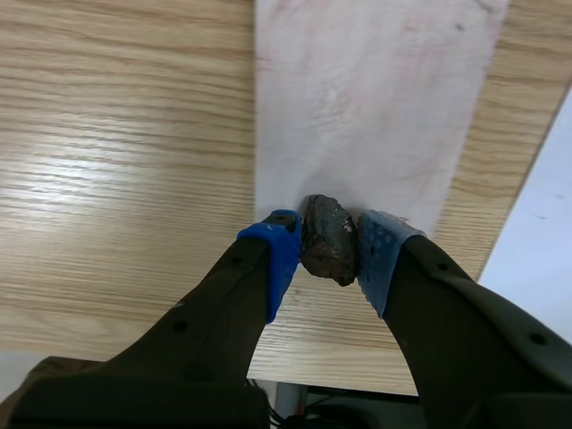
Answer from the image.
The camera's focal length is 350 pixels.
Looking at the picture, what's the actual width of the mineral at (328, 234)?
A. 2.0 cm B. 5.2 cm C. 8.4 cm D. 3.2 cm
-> A
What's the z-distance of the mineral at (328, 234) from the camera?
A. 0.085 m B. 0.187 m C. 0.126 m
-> C
